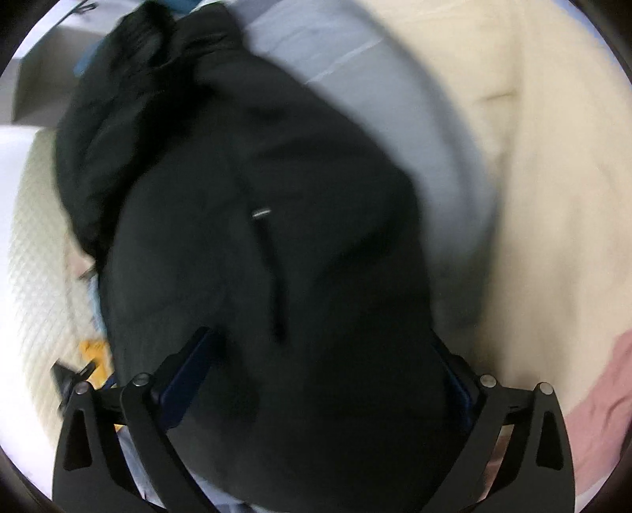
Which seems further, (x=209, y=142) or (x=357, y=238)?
(x=209, y=142)

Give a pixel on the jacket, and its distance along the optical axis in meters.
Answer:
(257, 237), 0.113 meters

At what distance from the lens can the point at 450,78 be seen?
6.7cm

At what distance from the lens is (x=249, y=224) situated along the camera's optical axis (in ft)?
0.377

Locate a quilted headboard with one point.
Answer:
(36, 284)

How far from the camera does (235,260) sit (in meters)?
0.116

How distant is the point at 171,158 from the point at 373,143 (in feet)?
0.468

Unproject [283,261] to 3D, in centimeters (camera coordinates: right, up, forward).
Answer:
(-1.3, 0.0, 10.7)

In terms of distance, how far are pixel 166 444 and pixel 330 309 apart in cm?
7.8

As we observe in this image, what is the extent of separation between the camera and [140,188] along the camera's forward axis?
0.534 feet

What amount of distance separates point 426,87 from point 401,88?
12 millimetres

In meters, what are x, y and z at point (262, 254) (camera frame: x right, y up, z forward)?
(-0.023, 0.003, 0.111)

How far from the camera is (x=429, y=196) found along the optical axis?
9.0cm

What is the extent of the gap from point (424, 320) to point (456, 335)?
1.7cm

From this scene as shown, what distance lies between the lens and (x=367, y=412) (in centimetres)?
7.9

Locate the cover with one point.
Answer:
[533,197]

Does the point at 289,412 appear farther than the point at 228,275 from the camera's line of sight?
No

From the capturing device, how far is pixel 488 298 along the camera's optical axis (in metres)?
0.078

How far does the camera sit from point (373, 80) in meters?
0.091
